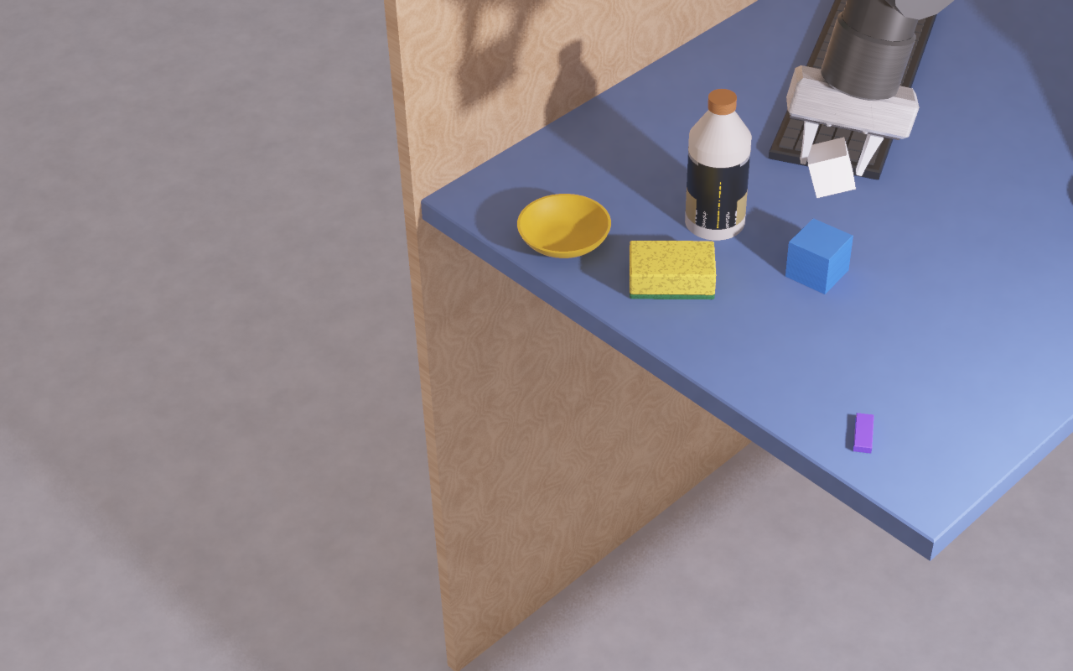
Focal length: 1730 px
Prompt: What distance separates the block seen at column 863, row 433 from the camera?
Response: 1.68 m

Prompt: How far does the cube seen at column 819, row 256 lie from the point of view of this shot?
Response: 1.81 m

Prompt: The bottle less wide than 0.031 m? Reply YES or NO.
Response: NO

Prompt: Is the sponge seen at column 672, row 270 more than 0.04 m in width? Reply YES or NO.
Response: YES

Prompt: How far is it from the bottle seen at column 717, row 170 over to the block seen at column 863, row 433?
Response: 0.34 m

